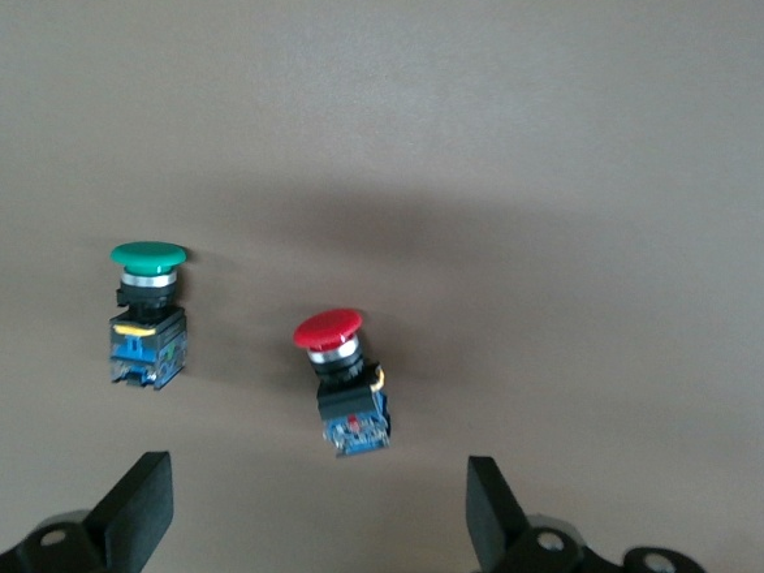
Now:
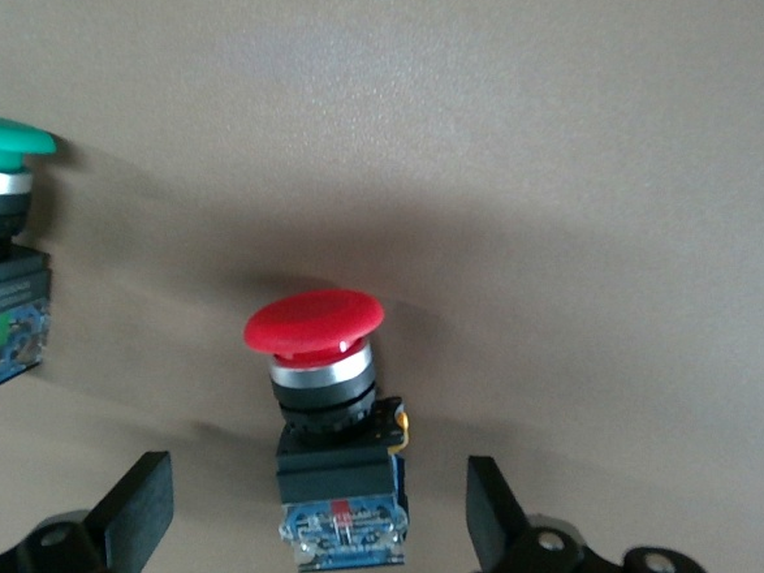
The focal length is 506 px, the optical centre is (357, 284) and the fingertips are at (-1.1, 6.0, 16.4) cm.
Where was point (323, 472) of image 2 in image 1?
[341, 403]
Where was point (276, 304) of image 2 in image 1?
[307, 320]
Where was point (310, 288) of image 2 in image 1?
[324, 309]
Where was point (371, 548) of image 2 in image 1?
[371, 440]
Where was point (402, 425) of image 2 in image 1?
[380, 375]
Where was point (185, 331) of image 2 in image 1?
[260, 339]
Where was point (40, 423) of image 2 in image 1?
[189, 399]
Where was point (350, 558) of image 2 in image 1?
[361, 446]
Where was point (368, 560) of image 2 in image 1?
[370, 447]
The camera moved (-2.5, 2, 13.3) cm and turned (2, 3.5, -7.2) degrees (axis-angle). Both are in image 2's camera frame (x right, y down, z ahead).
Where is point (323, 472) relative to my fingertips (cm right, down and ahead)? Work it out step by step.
In image 1: (341, 403)
Lens distortion: small
Corrected for the turn = (341, 403) rotated by (-2, -3.5, 7.2) degrees = (294, 417)
Shift in y = 417 - 472 = -55 px
Pixels from centre = 417 - 284 = 133 px
Depth = (focal length * move down - pixels from centre * move ahead) / shift = (506 * 2 - 133 * 13.3) / (-55) = (1012 - 1768.9) / (-55) = -756.9 / (-55) = 13.8 cm
Right of the camera = (x - centre x) * depth / focal length = (323 - 357) * 13.8 / 506 = -0.9 cm
Down from the camera = (y - centre y) * depth / focal length = (472 - 284) * 13.8 / 506 = 5.1 cm
Offset = (right, down, depth) - fingertips = (-0.9, 5.1, 13.8) - (-1.1, 6.0, 16.4) = (0.2, -0.9, -2.6) cm
Between the fingers? maybe
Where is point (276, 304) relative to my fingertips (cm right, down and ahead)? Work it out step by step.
In image 1: (307, 320)
Lens distortion: small
Corrected for the turn = (307, 320) rotated by (-2, -3.5, 7.2) degrees = (270, 330)
Shift in y = 330 - 304 = 26 px
Pixels from centre = 330 - 284 = 46 px
Depth = (focal length * move down - pixels from centre * move ahead) / shift = (506 * 2 - 46 * 13.3) / 26 = (1012 - 611.8) / 26 = 400.2 / 26 = 15.4 cm
Right of the camera = (x - centre x) * depth / focal length = (276 - 357) * 15.4 / 506 = -2.5 cm
Down from the camera = (y - centre y) * depth / focal length = (304 - 284) * 15.4 / 506 = 0.6 cm
Offset = (right, down, depth) - fingertips = (-2.5, 0.6, 15.4) - (-1.1, 6.0, 16.4) = (-1.4, -5.4, -1.0) cm
Between the fingers? no
